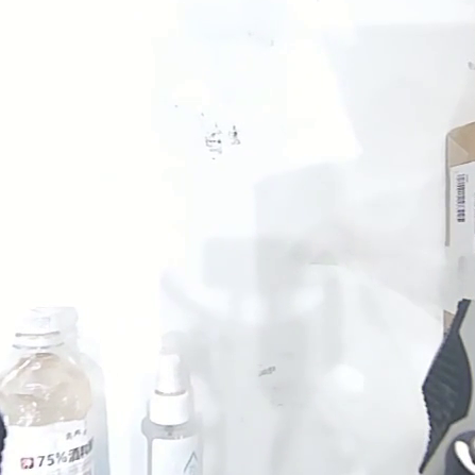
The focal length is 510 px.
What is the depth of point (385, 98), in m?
0.353
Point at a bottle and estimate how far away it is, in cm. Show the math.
Pixel: (169, 428)
Edges: (146, 457), (201, 457)
Apparent span = 201 - 146 = 55 px
Actual span: about 3.7 cm
Distance from the camera = focal length * actual span / apparent span = 510 * 3.7 / 55 = 34.3 cm
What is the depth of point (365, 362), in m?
0.372
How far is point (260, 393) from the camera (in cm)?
36.9
